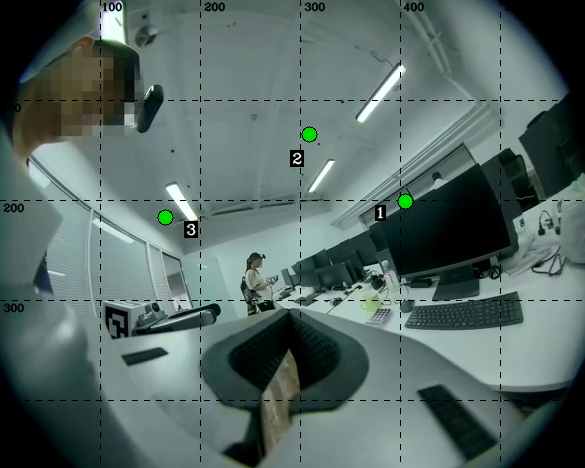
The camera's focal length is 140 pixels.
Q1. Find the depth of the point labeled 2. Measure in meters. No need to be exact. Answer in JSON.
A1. {"result_m": 2.5}

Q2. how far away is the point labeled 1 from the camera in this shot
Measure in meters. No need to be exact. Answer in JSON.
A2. {"result_m": 2.9}

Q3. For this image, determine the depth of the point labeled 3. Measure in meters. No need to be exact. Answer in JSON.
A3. {"result_m": 2.6}

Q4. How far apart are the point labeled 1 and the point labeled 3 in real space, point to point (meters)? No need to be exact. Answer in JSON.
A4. {"result_m": 6.0}

